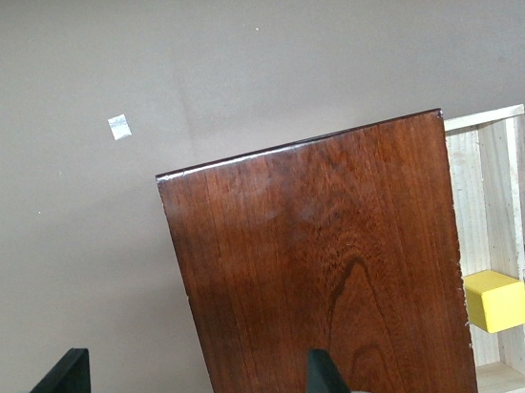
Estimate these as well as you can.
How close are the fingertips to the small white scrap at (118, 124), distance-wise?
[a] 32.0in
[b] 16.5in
[b] 16.5in
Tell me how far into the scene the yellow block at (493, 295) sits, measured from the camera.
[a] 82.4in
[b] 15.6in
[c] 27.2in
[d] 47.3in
[b] 15.6in
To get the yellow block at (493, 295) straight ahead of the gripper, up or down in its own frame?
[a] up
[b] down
[b] down
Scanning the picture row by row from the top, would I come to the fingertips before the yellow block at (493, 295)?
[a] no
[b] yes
[a] no
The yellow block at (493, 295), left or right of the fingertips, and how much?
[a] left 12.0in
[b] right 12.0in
[b] right 12.0in
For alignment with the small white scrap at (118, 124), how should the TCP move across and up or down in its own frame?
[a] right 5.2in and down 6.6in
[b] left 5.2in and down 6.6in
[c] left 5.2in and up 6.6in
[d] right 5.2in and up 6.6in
[c] left 5.2in and up 6.6in
